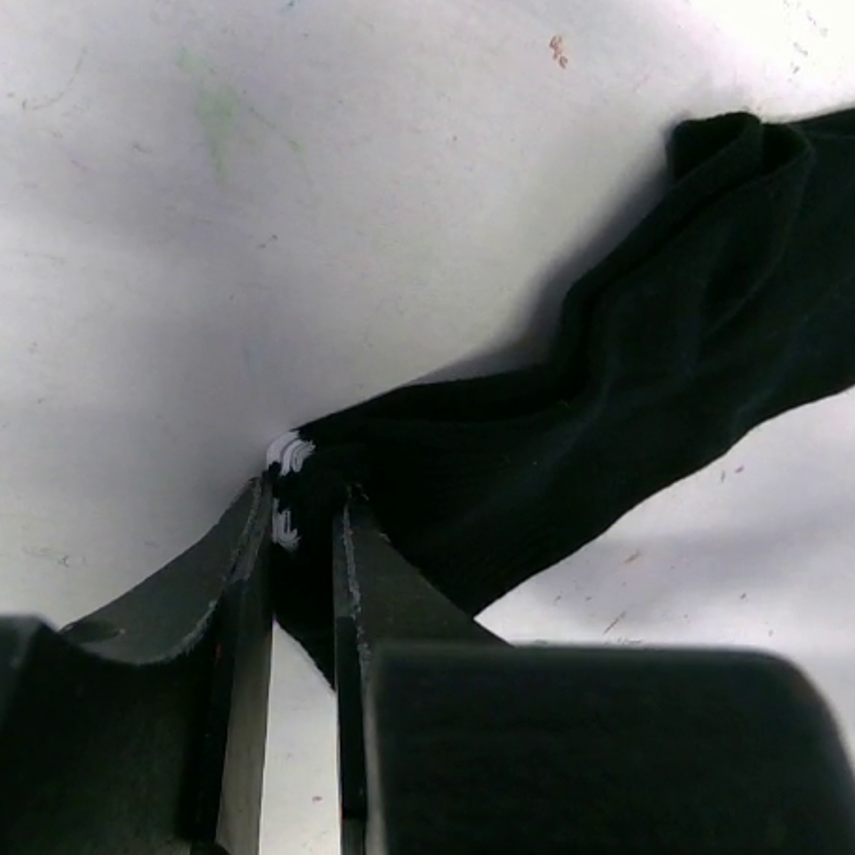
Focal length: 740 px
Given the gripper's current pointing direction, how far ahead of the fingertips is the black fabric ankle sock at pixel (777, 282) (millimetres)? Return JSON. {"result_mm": 48}
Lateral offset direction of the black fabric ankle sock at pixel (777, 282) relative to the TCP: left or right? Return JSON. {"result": "right"}
